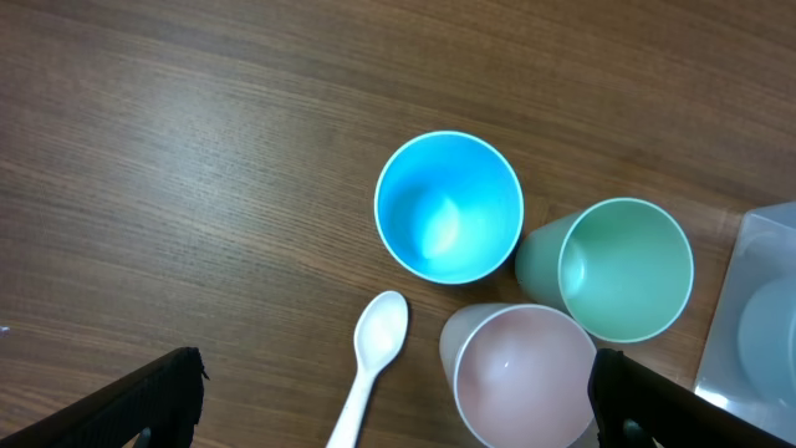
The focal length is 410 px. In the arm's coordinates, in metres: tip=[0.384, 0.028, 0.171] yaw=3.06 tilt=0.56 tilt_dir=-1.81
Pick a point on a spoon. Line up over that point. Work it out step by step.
Spoon: pixel (379, 334)
Where the gripper would land: (370, 301)
Offset right in the image ≈ 0.006 m
Offset up in the image ≈ -0.022 m
Image right, in the arm's axes = (cos(yaw), sin(yaw)) = (cos(3.06), sin(3.06)) = (-0.997, 0.082)
Image up, in the arm's axes = (-sin(yaw), cos(yaw)) = (-0.082, -0.997)
Move = offset right × image right + offset up × image up = 0.006 × (-0.997, 0.082) + (-0.022) × (-0.082, -0.997) = (-0.004, 0.022) m
New position = tip + move = (0.384, 0.028) + (-0.004, 0.022) = (0.380, 0.050) m
Length of the move = √((-0.004)² + 0.022²) = 0.022 m
Already lined up (within 0.02 m)? 0.022 ≥ 0.02, so no
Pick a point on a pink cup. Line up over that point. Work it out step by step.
Pink cup: pixel (518, 350)
Where the gripper would land: (370, 301)
Offset right in the image ≈ 0.093 m
Offset up in the image ≈ -0.030 m
Image right, in the arm's axes = (cos(yaw), sin(yaw)) = (cos(3.06), sin(3.06)) = (-0.997, 0.082)
Image up, in the arm's axes = (-sin(yaw), cos(yaw)) = (-0.082, -0.997)
Move = offset right × image right + offset up × image up = 0.093 × (-0.997, 0.082) + (-0.030) × (-0.082, -0.997) = (-0.090, 0.038) m
New position = tip + move = (0.384, 0.028) + (-0.090, 0.038) = (0.294, 0.066) m
Length of the move = √((-0.090)² + 0.038²) = 0.098 m
Already lined up (within 0.02 m)? 0.098 ≥ 0.02, so no
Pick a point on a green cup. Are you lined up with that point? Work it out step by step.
Green cup: pixel (606, 260)
Where the gripper would land: (370, 301)
Offset right in the image ≈ 0.159 m
Offset up in the image ≈ 0.028 m
Image right, in the arm's axes = (cos(yaw), sin(yaw)) = (cos(3.06), sin(3.06)) = (-0.997, 0.082)
Image up, in the arm's axes = (-sin(yaw), cos(yaw)) = (-0.082, -0.997)
Move = offset right × image right + offset up × image up = 0.159 × (-0.997, 0.082) + 0.028 × (-0.082, -0.997) = (-0.161, -0.015) m
New position = tip + move = (0.384, 0.028) + (-0.161, -0.015) = (0.223, 0.013) m
Length of the move = √((-0.161)² + (-0.015)²) = 0.162 m
Lined up (within 0.02 m)? 0.162 ≥ 0.02, so no
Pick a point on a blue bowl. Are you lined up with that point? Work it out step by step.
Blue bowl: pixel (449, 193)
Where the gripper would land: (370, 301)
Offset right in the image ≈ 0.053 m
Offset up in the image ≈ 0.074 m
Image right, in the arm's axes = (cos(yaw), sin(yaw)) = (cos(3.06), sin(3.06)) = (-0.997, 0.082)
Image up, in the arm's axes = (-sin(yaw), cos(yaw)) = (-0.082, -0.997)
Move = offset right × image right + offset up × image up = 0.053 × (-0.997, 0.082) + 0.074 × (-0.082, -0.997) = (-0.059, -0.069) m
New position = tip + move = (0.384, 0.028) + (-0.059, -0.069) = (0.325, -0.041) m
Length of the move = √((-0.059)² + (-0.069)²) = 0.091 m
Lined up (within 0.02 m)? 0.091 ≥ 0.02, so no
